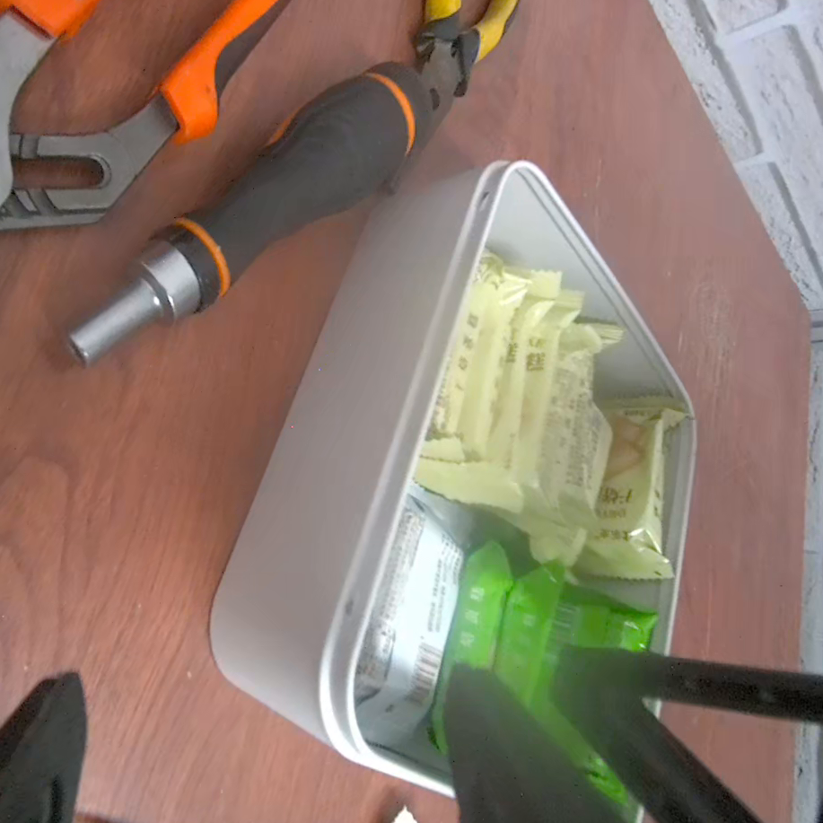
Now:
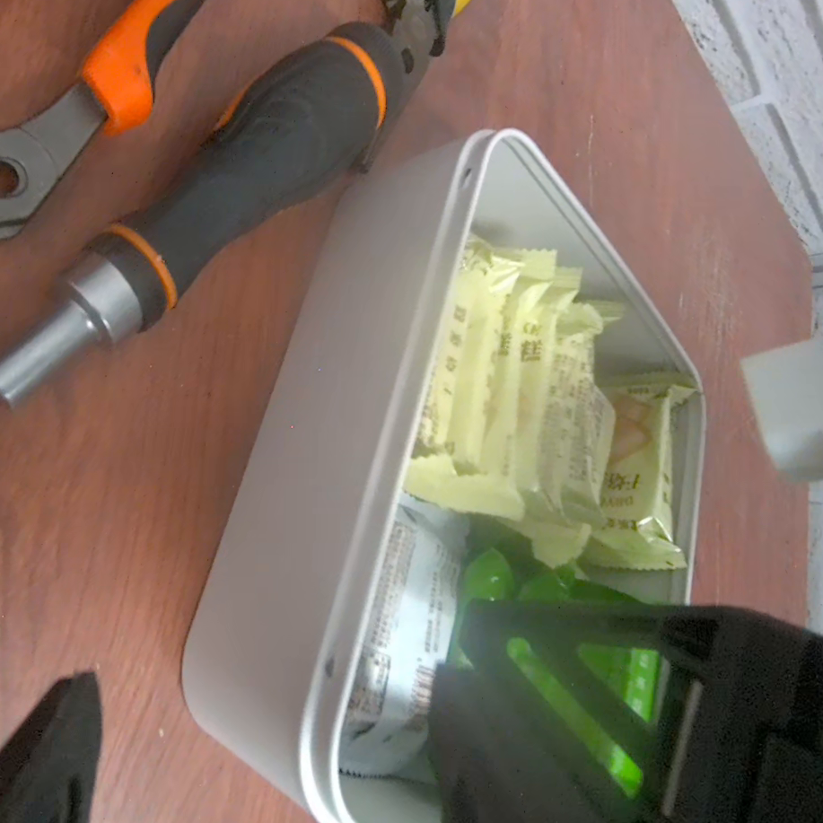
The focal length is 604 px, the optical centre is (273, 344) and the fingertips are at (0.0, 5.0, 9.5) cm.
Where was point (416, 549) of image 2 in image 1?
[423, 536]
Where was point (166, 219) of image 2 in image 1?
[224, 216]
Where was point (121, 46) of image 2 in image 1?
[195, 67]
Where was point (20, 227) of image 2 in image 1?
[101, 215]
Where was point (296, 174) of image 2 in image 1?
[334, 188]
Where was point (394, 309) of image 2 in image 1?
[413, 312]
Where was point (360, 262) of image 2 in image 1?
[385, 271]
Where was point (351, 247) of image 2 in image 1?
[377, 258]
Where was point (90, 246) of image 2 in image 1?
[158, 235]
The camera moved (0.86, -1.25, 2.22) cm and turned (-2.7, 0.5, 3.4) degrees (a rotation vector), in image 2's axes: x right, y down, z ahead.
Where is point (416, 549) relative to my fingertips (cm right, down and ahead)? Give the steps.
In image 1: (423, 536)
Lens distortion: small
With the camera's turn undone = (423, 536) rotated by (2.7, -0.5, -3.4) degrees = (426, 496)
Disparity in y = 496 − 549 = -53 px
Pixels from centre = 496 − 344 = 152 px
Depth = (focal length × move down − pixels from centre × move ahead) / disparity = (604 × (-1.25) − 152 × 2.22) / (-53) = (-755 − 337.44) / (-53) = -1092.44 / (-53) = 20.6 cm
Right of the camera ≈ 4.9 cm
Down from the camera ≈ 6.6 cm
From the fingertips = (right, down, depth) − fingertips = (4.9, 6.6, 20.6) − (0.0, 5.0, 9.5) = (4.9, 1.6, 11.1) cm
Would closing now pinch that exact spot? no
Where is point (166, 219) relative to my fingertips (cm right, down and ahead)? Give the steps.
In image 1: (224, 216)
Lens distortion: small
With the camera's turn undone = (224, 216) rotated by (2.7, -0.5, -3.4) degrees = (210, 189)
Disparity in x = 210 − 166 = 44 px
Pixels from centre = 210 − 273 = -63 px
Depth = (focal length × move right − pixels from centre × move ahead) / disparity = (604 × 0.86 − (-63) × 2.22) / 44 = (519.44 − (-139.86)) / 44 = 659.3 / 44 = 15.0 cm
Right of the camera ≈ -2.7 cm
Down from the camera ≈ -2.9 cm
From the fingertips = (right, down, depth) − fingertips = (-2.7, -2.9, 15.0) − (0.0, 5.0, 9.5) = (-2.7, -7.9, 5.5) cm
Would closing now pinch that exact spot? no
